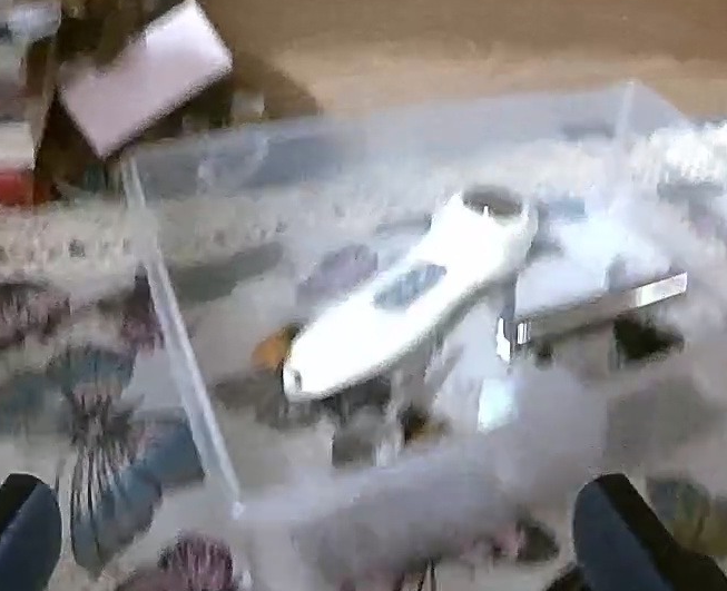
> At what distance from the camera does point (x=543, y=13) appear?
15.7 inches
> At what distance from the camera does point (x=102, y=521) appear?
8.1 inches
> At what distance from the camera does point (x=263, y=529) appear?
6.0 inches
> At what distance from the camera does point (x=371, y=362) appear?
9.4 inches
